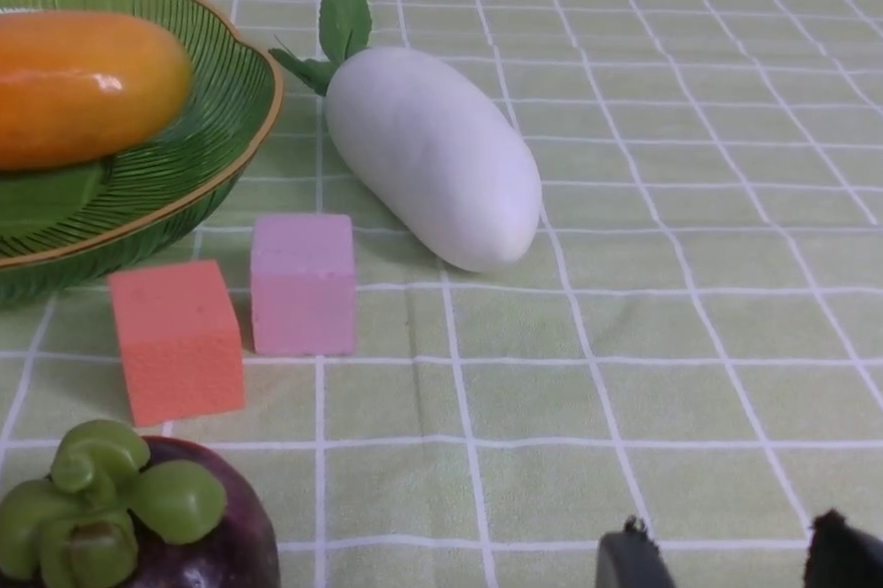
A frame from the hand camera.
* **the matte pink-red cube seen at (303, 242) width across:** 3.4 cm
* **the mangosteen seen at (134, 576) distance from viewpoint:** 18.9 cm
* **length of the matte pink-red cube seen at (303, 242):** 4.8 cm
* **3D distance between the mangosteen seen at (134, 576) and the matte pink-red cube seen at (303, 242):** 14.3 cm
